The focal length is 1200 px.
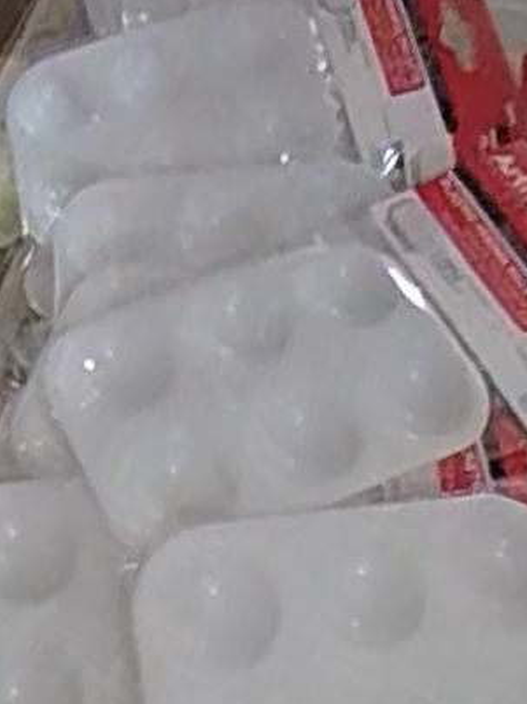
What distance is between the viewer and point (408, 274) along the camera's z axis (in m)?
0.40

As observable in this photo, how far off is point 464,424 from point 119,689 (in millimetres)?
125

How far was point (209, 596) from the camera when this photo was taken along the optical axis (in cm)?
31.9

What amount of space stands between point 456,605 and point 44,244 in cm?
20.4

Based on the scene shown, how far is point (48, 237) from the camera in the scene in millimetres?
442

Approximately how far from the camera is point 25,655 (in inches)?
12.76

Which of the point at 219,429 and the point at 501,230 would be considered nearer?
the point at 219,429

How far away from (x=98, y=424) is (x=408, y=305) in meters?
0.11

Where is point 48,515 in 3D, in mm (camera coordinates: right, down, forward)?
(-60, 45, 338)

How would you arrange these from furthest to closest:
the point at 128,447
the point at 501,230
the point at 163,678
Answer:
the point at 501,230, the point at 128,447, the point at 163,678

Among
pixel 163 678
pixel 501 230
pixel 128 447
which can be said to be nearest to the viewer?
pixel 163 678

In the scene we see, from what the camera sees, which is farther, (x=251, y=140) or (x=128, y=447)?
(x=251, y=140)

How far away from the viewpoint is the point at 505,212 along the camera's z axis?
16.29 inches

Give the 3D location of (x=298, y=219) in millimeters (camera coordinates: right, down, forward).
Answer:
(12, -45, 411)

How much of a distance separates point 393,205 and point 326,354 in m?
0.07

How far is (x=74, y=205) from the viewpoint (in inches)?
17.68

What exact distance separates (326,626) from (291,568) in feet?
0.06

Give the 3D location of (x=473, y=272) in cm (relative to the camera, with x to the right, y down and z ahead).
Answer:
(6.9, -2.6, 39.7)

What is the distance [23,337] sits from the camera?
46.2 cm

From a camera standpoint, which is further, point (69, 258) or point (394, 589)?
point (69, 258)

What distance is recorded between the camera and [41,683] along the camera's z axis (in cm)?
32.0

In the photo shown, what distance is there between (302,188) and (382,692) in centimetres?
17.6

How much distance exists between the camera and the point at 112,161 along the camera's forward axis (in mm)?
450
